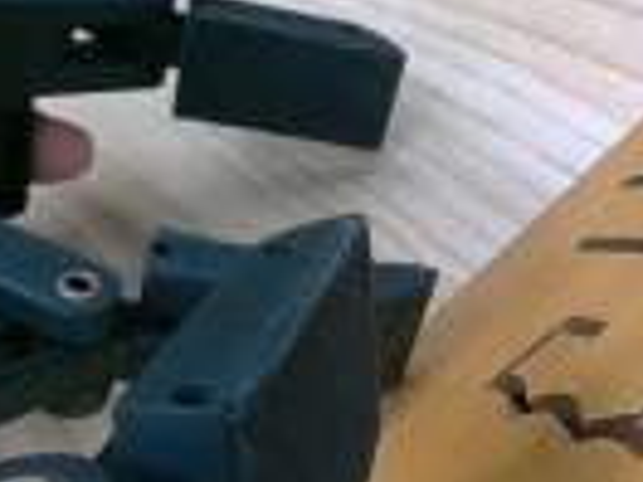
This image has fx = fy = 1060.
Between the point at (528, 124) and the point at (591, 265), the lens is nearest to the point at (591, 265).
Measured from the camera, the point at (538, 250) is 17 cm away.
Weighing the point at (416, 460) against the point at (377, 12) for camera distance, the nearer is the point at (416, 460).
